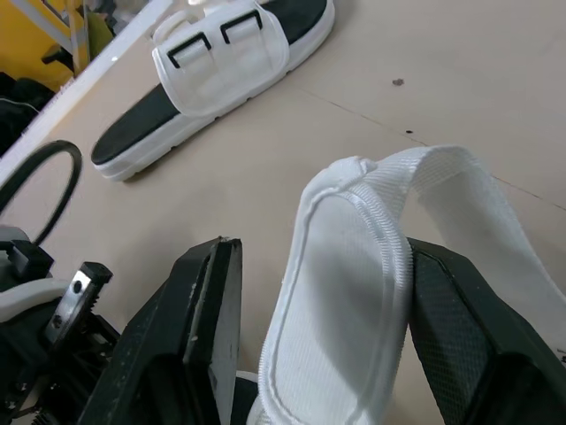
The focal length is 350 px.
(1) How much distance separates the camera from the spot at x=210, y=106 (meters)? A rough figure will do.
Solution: The distance between the lens and the spot at x=210, y=106 is 0.29 m.
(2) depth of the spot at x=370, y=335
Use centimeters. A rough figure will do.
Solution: In this image, the depth of the spot at x=370, y=335 is roughly 9 cm.
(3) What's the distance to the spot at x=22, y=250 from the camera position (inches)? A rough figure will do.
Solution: Seen from the camera, the spot at x=22, y=250 lies at a depth of 7 in.
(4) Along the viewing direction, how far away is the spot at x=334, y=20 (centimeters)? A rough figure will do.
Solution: The range from the camera to the spot at x=334, y=20 is 28 cm.
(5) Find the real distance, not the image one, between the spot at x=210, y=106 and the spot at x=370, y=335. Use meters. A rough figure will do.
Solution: Measured in 3D, the distance from the spot at x=210, y=106 to the spot at x=370, y=335 is 0.25 m.
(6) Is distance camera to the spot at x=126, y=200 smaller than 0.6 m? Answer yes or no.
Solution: yes
